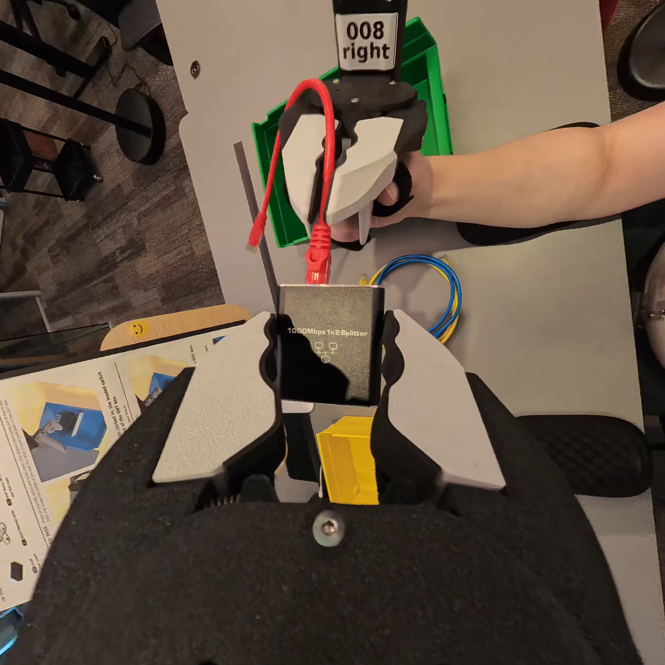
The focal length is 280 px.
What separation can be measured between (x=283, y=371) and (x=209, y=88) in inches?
31.10

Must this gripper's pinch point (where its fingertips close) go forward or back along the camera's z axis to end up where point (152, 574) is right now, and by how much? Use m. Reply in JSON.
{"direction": "back", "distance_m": 0.100}

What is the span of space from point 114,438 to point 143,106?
2011 millimetres

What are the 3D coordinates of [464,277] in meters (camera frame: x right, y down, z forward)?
(0.220, -0.091, 0.465)

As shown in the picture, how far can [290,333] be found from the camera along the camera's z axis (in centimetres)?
13.6

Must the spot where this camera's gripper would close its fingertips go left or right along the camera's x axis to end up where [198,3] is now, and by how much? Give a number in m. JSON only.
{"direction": "left", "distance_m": 0.288}

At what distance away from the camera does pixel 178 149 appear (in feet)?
5.338

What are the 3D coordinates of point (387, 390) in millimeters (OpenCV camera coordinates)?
(16, 17, 83)

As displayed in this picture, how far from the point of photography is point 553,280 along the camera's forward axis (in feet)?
1.355

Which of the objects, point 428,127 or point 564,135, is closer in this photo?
point 564,135

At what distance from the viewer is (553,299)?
41.8 centimetres

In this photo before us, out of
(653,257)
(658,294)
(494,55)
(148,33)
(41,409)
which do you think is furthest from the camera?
(148,33)

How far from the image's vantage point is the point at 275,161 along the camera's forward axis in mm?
296

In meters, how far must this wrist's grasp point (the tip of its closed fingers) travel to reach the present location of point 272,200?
0.429

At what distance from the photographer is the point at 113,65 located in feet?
5.642

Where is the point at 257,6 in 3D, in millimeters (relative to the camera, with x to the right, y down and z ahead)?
(-145, -633, 541)

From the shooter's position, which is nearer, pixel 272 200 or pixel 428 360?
pixel 428 360

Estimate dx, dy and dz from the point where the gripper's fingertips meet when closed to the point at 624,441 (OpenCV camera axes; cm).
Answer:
(41.8, 16.4, 25.4)

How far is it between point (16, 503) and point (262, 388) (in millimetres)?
496

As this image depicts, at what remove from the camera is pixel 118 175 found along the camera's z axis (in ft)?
6.344

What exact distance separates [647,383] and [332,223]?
0.655 m

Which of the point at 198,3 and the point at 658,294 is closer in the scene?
the point at 658,294

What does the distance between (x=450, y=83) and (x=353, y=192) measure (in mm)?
450

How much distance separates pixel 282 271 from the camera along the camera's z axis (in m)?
0.629

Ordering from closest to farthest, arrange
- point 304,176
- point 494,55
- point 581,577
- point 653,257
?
point 581,577
point 304,176
point 494,55
point 653,257

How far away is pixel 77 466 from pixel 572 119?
79.7 cm

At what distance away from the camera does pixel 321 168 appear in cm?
14.7
